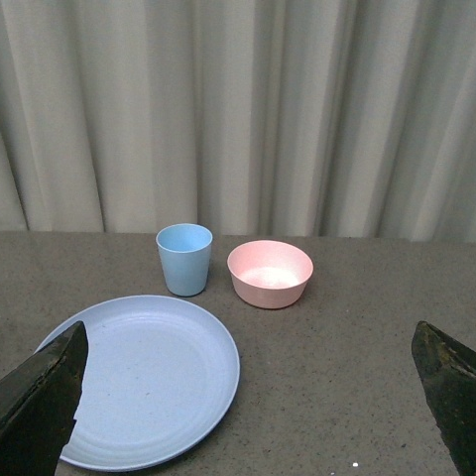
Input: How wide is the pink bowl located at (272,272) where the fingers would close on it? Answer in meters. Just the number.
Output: 0.114
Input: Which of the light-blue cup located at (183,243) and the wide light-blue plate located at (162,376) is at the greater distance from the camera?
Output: light-blue cup
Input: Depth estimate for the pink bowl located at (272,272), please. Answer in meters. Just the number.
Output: 0.603
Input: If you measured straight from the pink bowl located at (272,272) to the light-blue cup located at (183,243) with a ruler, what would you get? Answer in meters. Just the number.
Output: 0.142
